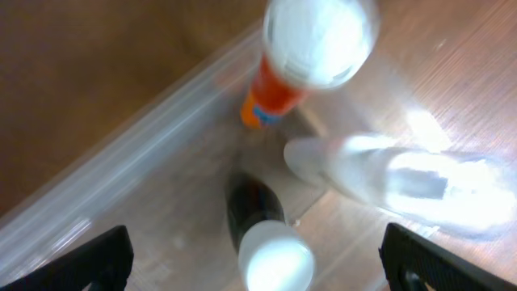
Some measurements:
Figure out the three-component gripper-frame offset to the white cap at (320,40). Roughly is fine.
Right 0.02m; up 0.07m; forward 0.02m

